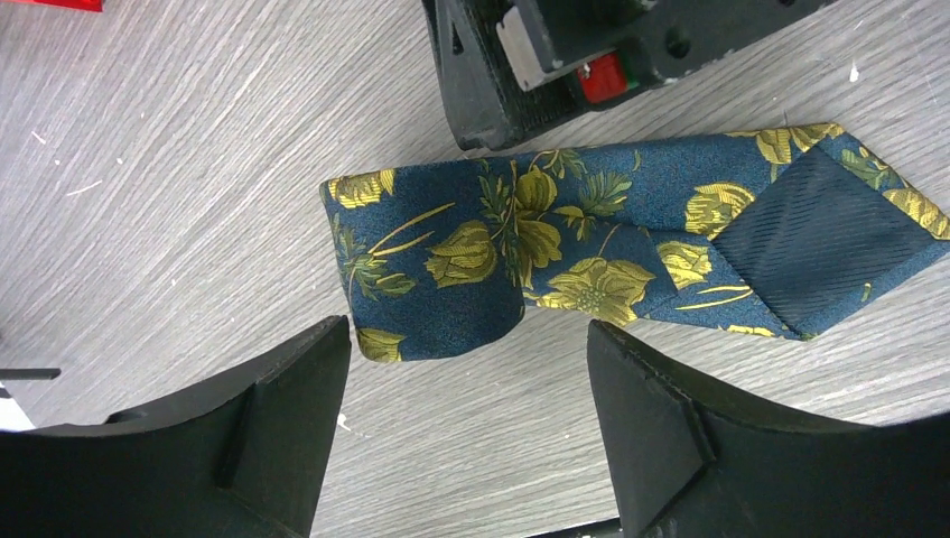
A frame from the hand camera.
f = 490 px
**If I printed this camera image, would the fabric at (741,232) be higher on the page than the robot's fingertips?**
Yes.

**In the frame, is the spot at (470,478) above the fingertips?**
No.

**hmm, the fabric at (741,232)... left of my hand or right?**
right

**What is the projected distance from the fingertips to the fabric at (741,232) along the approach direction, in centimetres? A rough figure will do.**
About 3 cm along the axis.

